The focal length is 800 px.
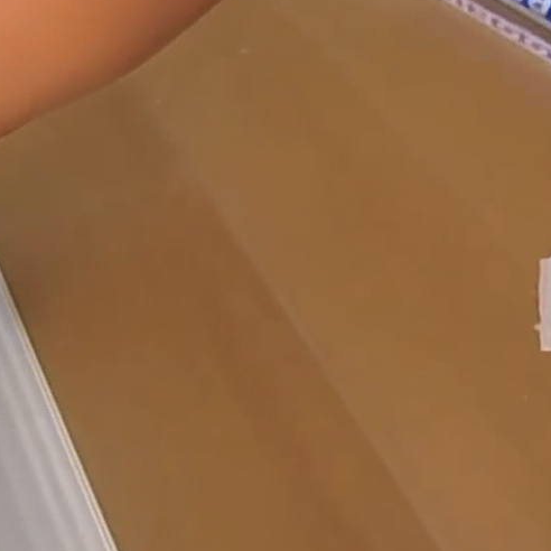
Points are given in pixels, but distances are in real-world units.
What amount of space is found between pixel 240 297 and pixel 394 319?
172mm

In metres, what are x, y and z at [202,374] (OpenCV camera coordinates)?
(-0.051, 0.069, 0.545)

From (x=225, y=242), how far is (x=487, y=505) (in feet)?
0.923

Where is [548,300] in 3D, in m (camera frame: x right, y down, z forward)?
(0.194, 0.019, 0.600)

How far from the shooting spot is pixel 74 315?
0.540m

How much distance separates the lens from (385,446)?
0.642m

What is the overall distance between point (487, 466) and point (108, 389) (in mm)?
305

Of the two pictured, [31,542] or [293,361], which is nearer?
[31,542]

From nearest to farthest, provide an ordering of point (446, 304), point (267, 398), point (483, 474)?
point (267, 398) → point (483, 474) → point (446, 304)

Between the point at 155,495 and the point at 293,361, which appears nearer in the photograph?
the point at 155,495

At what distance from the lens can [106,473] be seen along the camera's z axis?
0.503m

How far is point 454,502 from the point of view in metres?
0.615

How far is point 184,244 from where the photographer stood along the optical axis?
0.589 meters

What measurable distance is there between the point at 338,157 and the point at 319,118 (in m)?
0.037

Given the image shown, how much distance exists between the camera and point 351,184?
2.336 ft

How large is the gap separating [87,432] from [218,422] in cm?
8.8

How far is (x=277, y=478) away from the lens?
51.9 cm

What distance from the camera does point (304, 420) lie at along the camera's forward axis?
1.767 ft

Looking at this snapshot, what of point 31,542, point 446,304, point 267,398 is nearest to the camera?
point 31,542

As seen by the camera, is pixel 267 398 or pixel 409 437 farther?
pixel 409 437

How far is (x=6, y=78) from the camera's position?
31.2 centimetres

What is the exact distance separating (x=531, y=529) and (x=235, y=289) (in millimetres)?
282

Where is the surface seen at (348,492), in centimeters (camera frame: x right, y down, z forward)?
(4.7, 14.0, 51.5)
